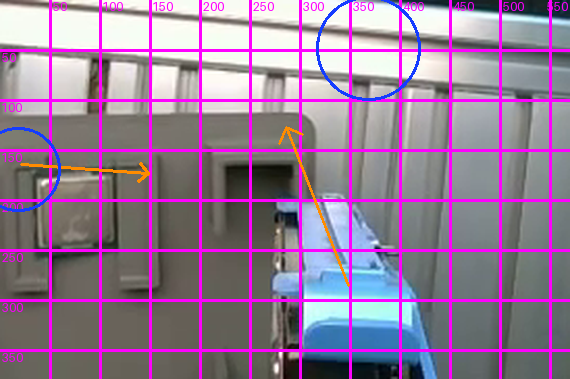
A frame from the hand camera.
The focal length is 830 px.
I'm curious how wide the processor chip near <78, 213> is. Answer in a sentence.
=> For the processor chip near <78, 213>, the width is 3.2 centimeters.
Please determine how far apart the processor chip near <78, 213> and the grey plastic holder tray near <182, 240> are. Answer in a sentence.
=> Measured in 3D, the distance from the processor chip near <78, 213> to the grey plastic holder tray near <182, 240> is 4.7 centimeters.
